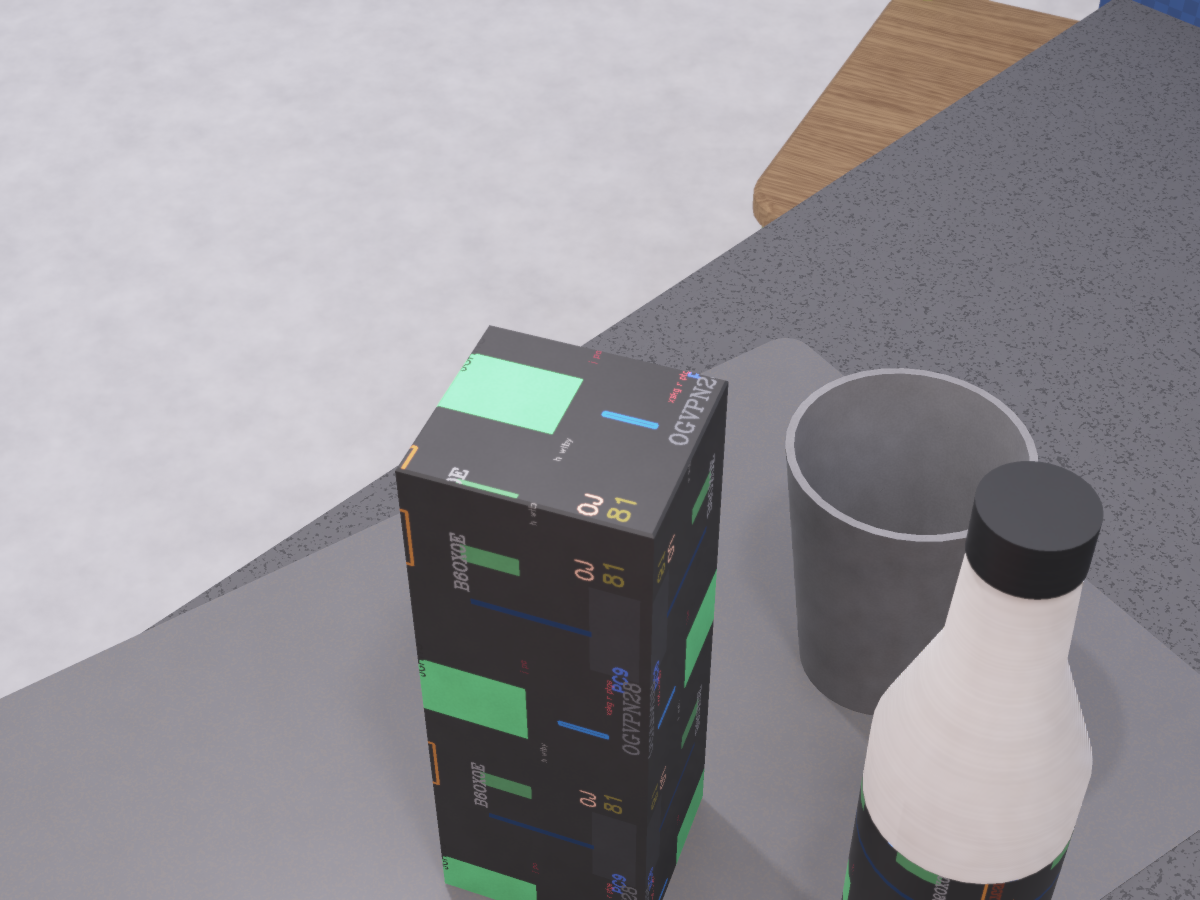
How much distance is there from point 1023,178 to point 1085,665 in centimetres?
33.0

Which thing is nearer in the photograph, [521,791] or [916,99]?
[521,791]

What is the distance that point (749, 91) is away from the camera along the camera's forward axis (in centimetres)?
241.5

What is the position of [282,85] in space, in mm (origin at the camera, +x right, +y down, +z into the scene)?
(-448, -514, 2432)

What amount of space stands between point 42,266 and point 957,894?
187.0 centimetres

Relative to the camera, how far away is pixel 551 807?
1.784 feet

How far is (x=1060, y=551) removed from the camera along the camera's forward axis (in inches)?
15.70

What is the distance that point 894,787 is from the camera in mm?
462

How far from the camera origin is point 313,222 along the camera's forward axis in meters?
2.197

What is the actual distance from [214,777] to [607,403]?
249 millimetres

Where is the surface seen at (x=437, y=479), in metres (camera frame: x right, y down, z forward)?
(-0.043, 0.008, 0.458)

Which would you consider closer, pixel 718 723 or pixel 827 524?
pixel 827 524

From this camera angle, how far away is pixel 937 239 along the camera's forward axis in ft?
2.850

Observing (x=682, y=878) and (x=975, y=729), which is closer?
(x=975, y=729)

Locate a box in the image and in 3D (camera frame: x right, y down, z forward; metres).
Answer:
[565, 614], at (-0.010, 0.045, 0.476)

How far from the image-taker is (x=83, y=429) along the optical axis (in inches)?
75.53

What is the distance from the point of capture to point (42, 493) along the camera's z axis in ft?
6.056

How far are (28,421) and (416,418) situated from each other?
0.434 meters
